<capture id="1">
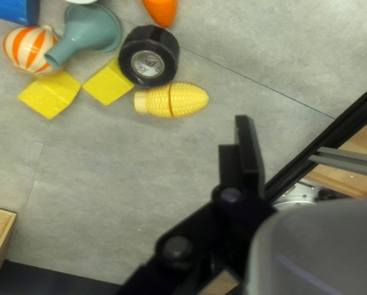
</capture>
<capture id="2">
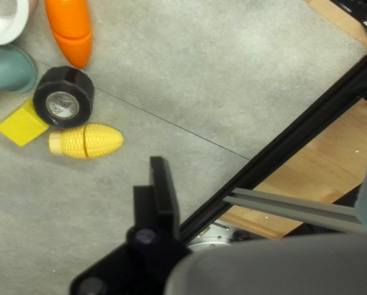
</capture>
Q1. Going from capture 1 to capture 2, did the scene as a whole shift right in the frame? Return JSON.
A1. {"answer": "no"}

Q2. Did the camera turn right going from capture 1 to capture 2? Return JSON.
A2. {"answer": "yes"}

